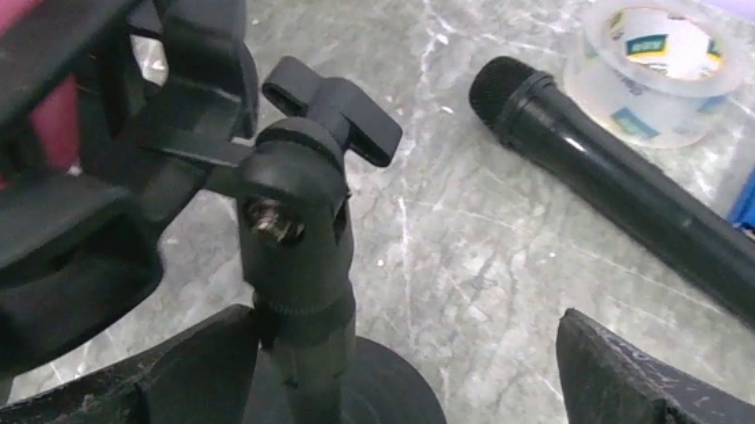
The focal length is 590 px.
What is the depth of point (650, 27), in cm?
42.2
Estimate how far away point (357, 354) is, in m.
0.269
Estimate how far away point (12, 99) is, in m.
0.081
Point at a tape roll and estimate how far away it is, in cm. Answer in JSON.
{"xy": [674, 44], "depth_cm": 42.2}
